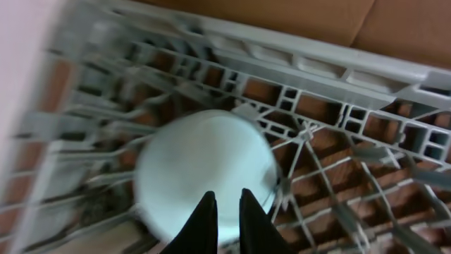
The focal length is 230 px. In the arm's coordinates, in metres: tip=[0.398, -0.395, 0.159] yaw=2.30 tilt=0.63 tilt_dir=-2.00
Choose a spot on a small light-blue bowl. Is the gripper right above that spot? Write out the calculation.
Small light-blue bowl: at (205, 159)
Where the gripper would land: (257, 184)
Offset right in the picture ≈ -0.038 m
Offset up in the picture ≈ 0.021 m
Picture right, in the arm's axes = (cos(yaw), sin(yaw)) = (cos(2.30), sin(2.30)) = (-0.666, 0.746)
Picture up, in the arm's axes = (-sin(yaw), cos(yaw)) = (-0.746, -0.666)
Move = offset right × picture right + offset up × picture up = -0.038 × (-0.666, 0.746) + 0.021 × (-0.746, -0.666) = (0.010, -0.042) m
Goal = tip + move = (0.398, -0.395) + (0.010, -0.042) = (0.408, -0.437) m
Length of the move = √(0.010² + (-0.042)²) = 0.043 m
Lined up (within 0.02 m)? 0.043 ≥ 0.02, so no
